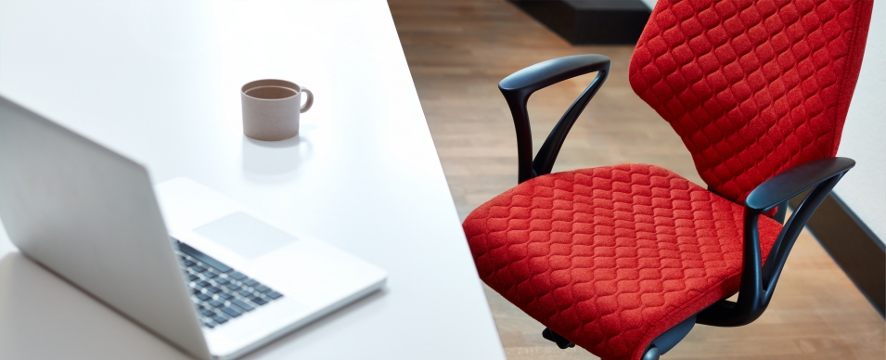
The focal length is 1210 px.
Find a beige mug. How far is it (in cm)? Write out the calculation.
Location: (273, 109)
Endpoints: (243, 119), (313, 95)
Size in pixels = √((313 - 243)² + (119 - 95)²) = 74 px
Physical size ≈ 10.8 cm
Depth = focal length · physical size / size in pixels = 1210 · 10.8 / 74 = 176.6 cm
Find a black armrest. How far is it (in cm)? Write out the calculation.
Location: (782, 245)
Endpoints: (723, 325), (819, 160)
Size in pixels = √((819 - 723)² + (325 - 160)²) = 191 px
Physical size ≈ 28.5 cm
Depth = focal length · physical size / size in pixels = 1210 · 28.5 / 191 = 180.5 cm
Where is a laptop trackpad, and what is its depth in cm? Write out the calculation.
Location: (245, 235)
Endpoints: (198, 227), (294, 240)
Size in pixels = √((294 - 198)² + (240 - 227)²) = 97 px
Physical size ≈ 12.2 cm
Depth = focal length · physical size / size in pixels = 1210 · 12.2 / 97 = 152.2 cm
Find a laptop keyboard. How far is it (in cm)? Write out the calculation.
Location: (220, 288)
Endpoints: (173, 238), (254, 309)
Size in pixels = √((254 - 173)² + (309 - 238)²) = 108 px
Physical size ≈ 12.4 cm
Depth = focal length · physical size / size in pixels = 1210 · 12.4 / 108 = 138.9 cm
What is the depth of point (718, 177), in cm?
213.2
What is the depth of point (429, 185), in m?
1.67
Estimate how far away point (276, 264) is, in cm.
145.2
